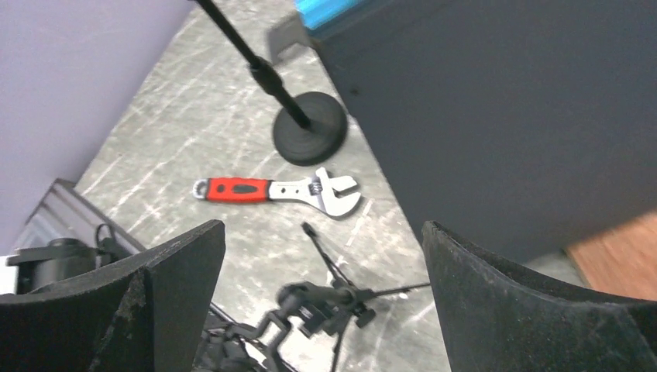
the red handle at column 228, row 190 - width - 3.5 cm
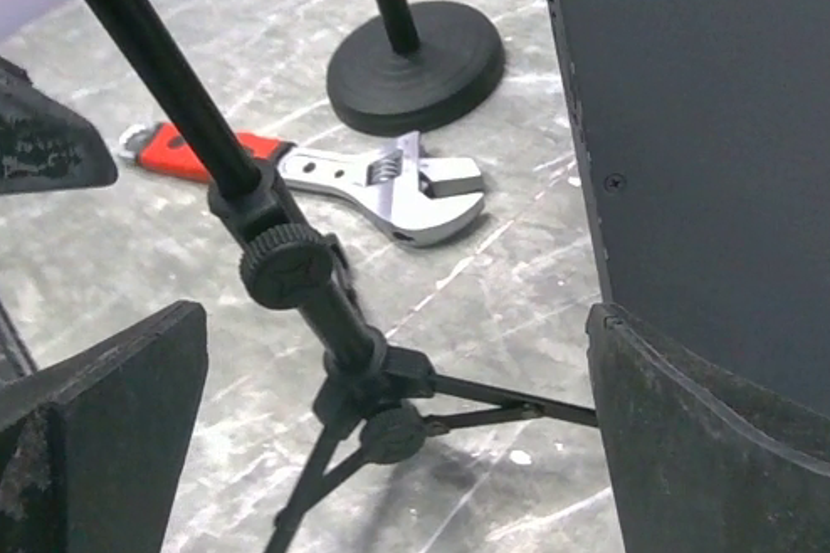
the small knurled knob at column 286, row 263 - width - 2.2 cm
